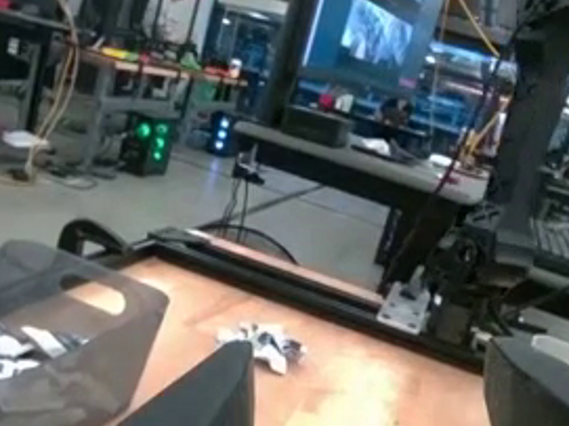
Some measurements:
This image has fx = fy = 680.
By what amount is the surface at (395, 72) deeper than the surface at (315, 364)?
approximately 921 millimeters
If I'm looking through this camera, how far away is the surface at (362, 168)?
approximately 1177 millimeters
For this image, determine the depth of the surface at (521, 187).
approximately 720 millimeters
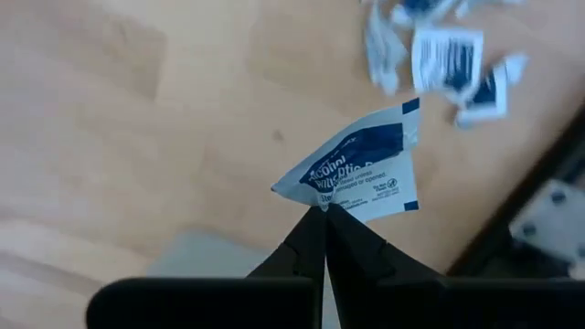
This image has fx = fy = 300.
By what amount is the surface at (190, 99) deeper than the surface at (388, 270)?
approximately 150 millimeters
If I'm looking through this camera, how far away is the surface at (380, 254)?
approximately 67 millimeters
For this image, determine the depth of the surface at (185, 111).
approximately 213 millimeters
